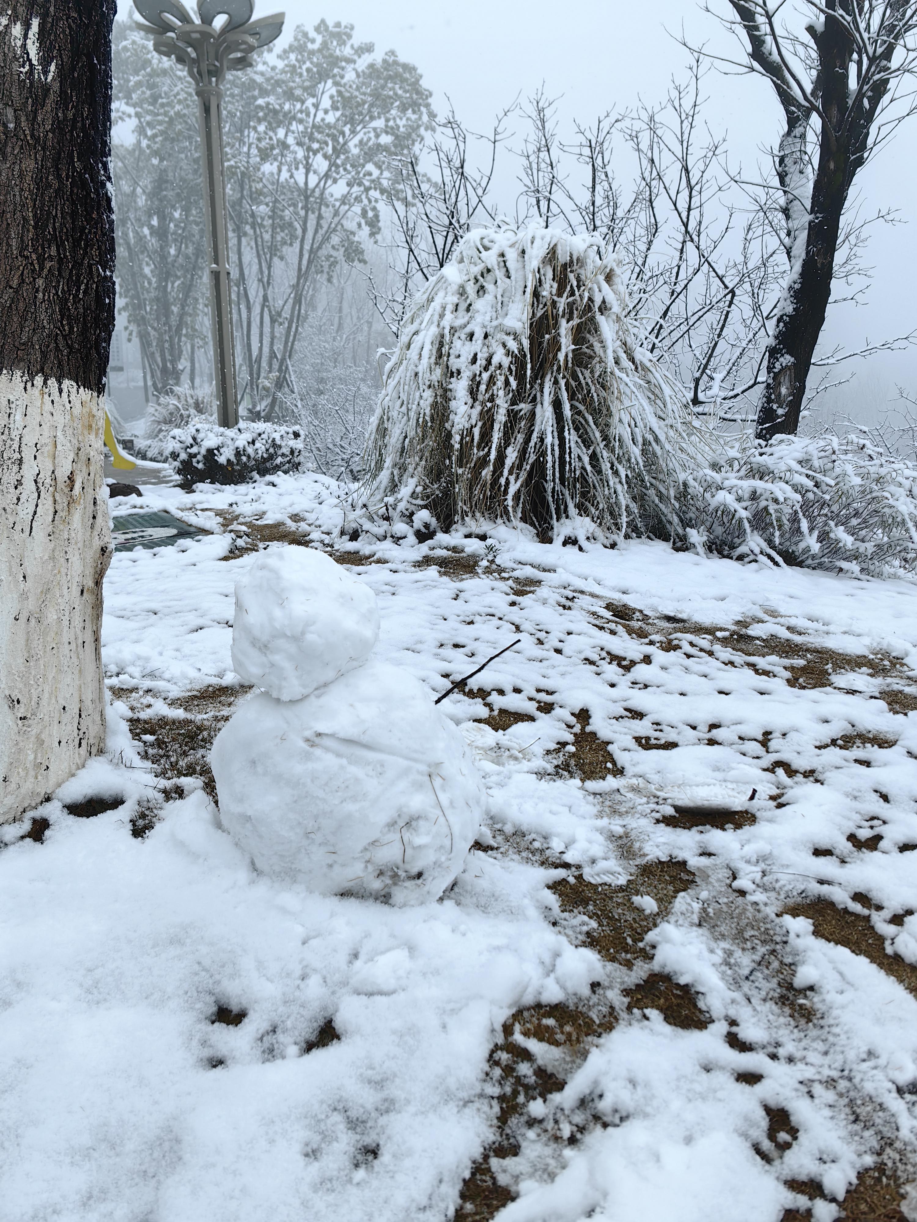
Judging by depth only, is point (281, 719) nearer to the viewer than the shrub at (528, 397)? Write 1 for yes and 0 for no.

1

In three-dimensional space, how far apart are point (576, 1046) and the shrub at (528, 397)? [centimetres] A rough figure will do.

about 335 centimetres

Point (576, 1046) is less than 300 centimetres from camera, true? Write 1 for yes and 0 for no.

1

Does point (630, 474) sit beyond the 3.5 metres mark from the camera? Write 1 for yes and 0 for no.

1

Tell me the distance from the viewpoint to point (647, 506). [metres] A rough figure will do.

about 4.71 metres

